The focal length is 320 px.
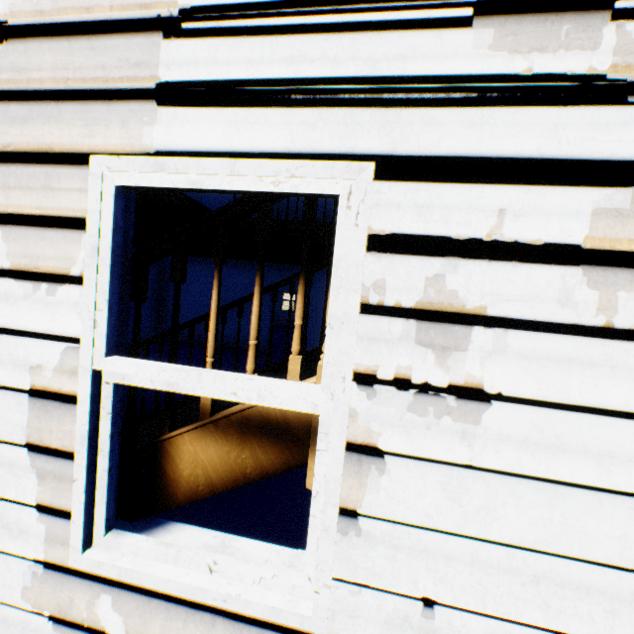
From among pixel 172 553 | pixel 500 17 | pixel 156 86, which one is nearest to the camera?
pixel 500 17

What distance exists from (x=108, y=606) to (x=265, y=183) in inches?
68.5

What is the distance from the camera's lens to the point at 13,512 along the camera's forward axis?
1318 mm

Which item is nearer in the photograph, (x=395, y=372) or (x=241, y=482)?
(x=395, y=372)

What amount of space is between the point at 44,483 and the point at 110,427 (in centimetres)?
37

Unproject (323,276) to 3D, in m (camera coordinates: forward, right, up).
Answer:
(11.12, 0.23, 1.41)

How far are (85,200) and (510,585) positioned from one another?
198 centimetres

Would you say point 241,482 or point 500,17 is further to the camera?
point 241,482

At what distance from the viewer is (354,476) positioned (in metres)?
1.07

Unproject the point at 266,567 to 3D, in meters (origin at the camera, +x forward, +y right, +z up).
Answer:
(1.23, -0.19, -0.97)

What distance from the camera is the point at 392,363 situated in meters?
1.03

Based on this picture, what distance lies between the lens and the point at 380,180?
3.33ft

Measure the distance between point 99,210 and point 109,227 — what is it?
0.23 ft

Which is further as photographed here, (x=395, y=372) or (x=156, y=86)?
(x=156, y=86)

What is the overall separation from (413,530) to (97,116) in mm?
1840

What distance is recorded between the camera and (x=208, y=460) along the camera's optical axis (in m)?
1.39

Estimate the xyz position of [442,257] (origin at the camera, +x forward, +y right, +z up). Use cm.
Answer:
(99, 39, 19)

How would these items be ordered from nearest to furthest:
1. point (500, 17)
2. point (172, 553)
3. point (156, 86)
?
point (500, 17) < point (156, 86) < point (172, 553)

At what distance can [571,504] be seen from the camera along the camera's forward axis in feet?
3.15

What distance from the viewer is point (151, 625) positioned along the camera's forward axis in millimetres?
1229

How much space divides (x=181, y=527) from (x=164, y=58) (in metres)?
1.92

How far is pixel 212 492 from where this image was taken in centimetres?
140

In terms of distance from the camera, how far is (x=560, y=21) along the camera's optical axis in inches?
35.9
